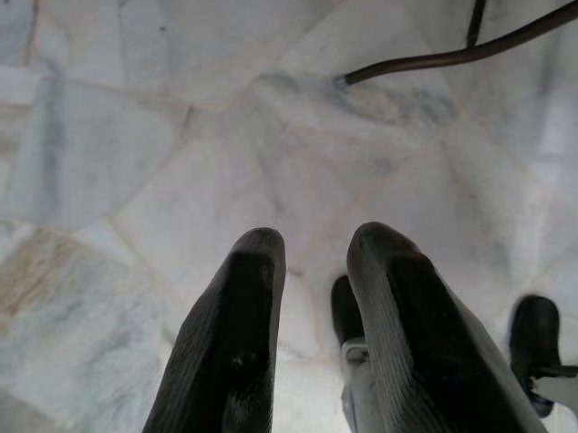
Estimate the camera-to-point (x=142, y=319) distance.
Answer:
721mm.
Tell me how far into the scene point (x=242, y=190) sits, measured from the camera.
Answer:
723mm.
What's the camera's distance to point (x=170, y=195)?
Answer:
742mm.
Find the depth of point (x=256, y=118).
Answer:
743mm.
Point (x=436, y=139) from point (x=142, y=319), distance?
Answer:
654mm.
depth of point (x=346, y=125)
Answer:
718mm.
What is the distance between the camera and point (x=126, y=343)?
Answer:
720mm.
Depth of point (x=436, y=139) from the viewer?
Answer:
698mm.
